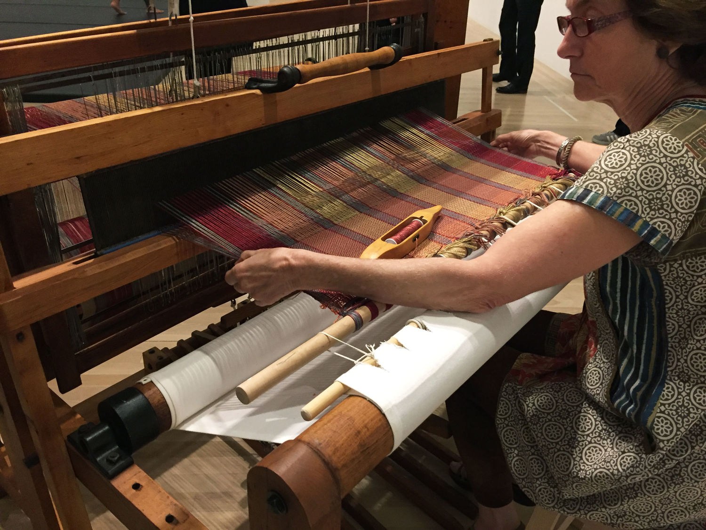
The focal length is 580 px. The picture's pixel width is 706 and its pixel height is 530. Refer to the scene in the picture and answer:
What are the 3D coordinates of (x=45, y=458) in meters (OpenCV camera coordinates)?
(-0.51, 0.32, 0.98)

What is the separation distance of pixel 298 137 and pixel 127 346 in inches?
24.2

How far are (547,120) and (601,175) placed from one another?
3732 millimetres

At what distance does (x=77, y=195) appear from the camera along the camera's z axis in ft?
4.97

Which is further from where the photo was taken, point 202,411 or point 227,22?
point 227,22

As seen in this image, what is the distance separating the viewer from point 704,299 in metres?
0.89

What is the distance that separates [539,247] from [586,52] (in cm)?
35

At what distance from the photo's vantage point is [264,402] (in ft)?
3.17

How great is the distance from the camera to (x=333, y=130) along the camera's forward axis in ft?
4.94

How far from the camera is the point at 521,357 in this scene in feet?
3.88

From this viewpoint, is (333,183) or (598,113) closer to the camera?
(333,183)

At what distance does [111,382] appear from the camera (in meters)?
2.08

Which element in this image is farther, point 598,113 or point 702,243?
point 598,113

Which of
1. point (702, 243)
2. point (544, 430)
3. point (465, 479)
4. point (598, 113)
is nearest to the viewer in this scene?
point (702, 243)

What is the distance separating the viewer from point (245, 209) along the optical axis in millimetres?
1217

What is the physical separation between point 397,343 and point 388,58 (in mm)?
853

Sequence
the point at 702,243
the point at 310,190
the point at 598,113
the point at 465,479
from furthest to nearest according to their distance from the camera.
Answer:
the point at 598,113
the point at 465,479
the point at 310,190
the point at 702,243

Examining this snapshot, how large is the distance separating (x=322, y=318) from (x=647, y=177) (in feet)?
2.01

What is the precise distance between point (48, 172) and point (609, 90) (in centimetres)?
91

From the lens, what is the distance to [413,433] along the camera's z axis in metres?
1.83

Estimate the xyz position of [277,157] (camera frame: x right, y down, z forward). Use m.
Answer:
(-0.18, -0.25, 1.37)

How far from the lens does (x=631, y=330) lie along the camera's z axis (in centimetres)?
97

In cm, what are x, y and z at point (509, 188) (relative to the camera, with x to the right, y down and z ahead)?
(40, -20, 151)
